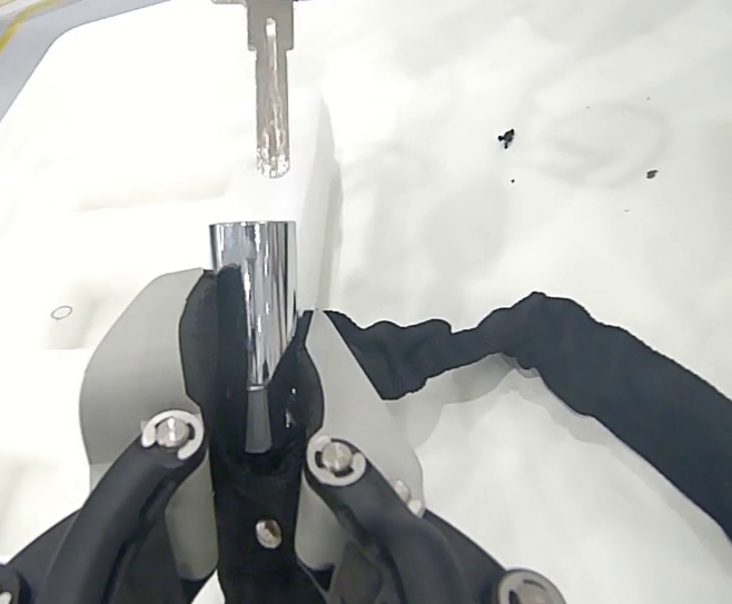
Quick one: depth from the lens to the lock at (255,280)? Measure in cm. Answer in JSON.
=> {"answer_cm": 10.4}
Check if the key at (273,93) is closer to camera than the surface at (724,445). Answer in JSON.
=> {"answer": true}
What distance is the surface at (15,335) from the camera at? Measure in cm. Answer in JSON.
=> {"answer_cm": 23.2}
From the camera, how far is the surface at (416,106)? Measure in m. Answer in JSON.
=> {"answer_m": 0.360}
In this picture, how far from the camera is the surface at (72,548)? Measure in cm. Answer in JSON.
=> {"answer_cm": 6.4}
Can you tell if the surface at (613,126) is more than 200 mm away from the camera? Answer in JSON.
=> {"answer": true}
